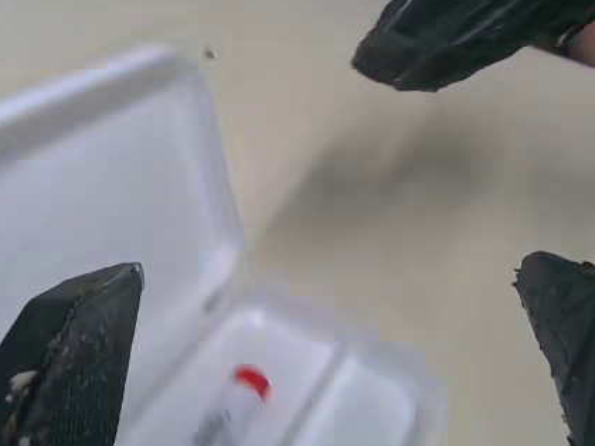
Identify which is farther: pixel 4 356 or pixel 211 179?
pixel 211 179

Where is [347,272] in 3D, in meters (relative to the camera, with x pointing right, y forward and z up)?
(0.023, 0.254, -0.023)

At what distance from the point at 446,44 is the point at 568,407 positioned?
11.9 cm

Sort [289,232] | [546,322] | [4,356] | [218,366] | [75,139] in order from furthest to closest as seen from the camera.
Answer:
[289,232] > [218,366] > [75,139] > [546,322] > [4,356]

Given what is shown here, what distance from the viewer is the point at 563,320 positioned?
0.088m

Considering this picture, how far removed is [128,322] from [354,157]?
24.8 cm

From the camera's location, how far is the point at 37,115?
0.141 m

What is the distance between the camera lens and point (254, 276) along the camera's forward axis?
9.42 inches

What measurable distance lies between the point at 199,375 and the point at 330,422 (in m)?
0.049

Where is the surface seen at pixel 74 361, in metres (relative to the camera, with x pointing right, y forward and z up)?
(-0.029, 0.071, -0.018)

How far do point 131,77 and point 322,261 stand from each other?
0.124m

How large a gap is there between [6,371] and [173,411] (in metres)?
0.130

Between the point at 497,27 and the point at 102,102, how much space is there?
12.2 cm

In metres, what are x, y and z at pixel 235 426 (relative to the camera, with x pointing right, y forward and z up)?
(-0.021, 0.186, -0.069)

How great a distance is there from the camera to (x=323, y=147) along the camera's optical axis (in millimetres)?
331

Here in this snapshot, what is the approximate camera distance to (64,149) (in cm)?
15.1

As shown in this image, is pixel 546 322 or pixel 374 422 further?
pixel 374 422

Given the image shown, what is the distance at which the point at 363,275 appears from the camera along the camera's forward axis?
0.255 metres

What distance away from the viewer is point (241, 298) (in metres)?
0.228

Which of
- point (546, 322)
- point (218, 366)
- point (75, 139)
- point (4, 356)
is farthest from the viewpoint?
point (218, 366)

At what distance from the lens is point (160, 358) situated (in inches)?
7.74

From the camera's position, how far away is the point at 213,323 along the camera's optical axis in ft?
0.707

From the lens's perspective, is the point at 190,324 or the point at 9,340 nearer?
the point at 9,340
